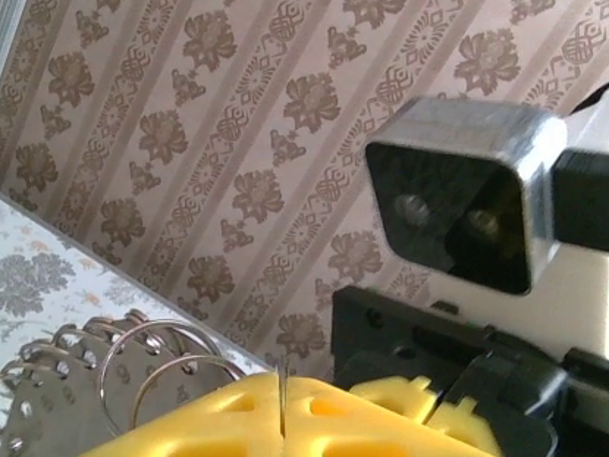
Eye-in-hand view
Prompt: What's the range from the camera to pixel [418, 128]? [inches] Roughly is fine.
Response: 5 in

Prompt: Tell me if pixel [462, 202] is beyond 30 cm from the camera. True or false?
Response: false

